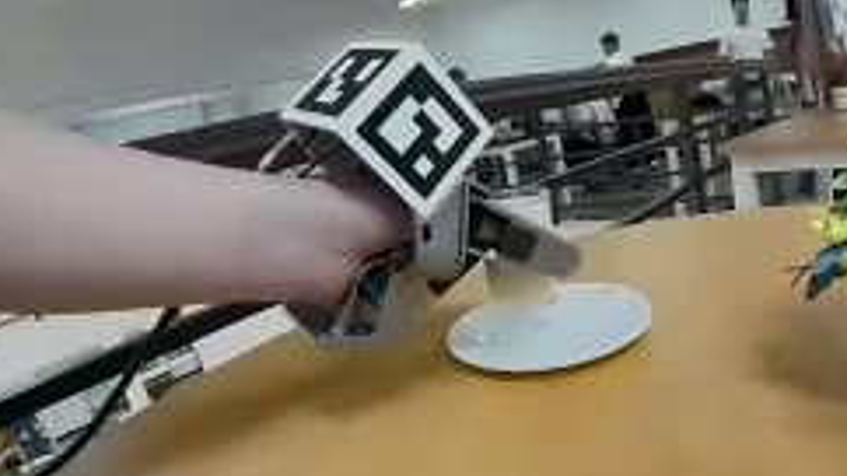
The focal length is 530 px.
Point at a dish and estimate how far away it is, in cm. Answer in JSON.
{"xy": [547, 327], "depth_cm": 40.0}
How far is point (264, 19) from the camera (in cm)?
652.3
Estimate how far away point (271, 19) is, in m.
6.570
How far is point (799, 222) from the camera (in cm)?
53.7
